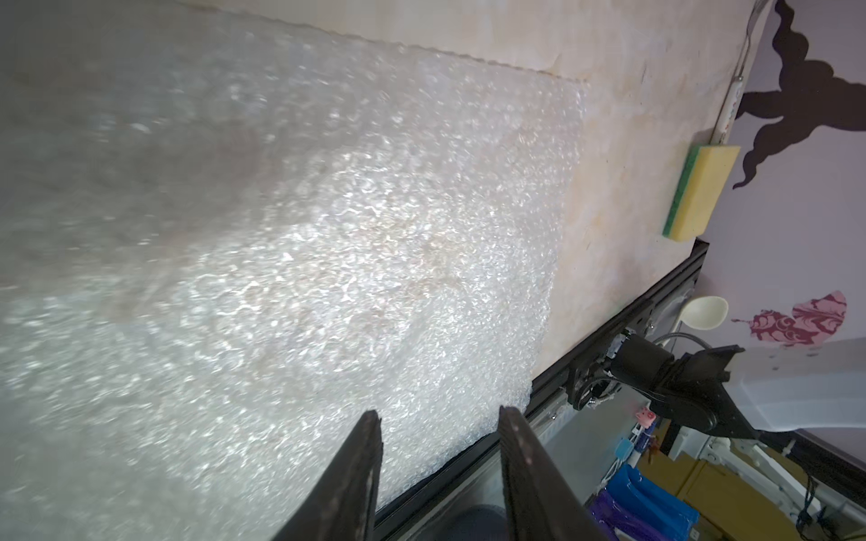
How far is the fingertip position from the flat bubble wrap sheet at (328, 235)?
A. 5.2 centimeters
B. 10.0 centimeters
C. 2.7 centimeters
B.
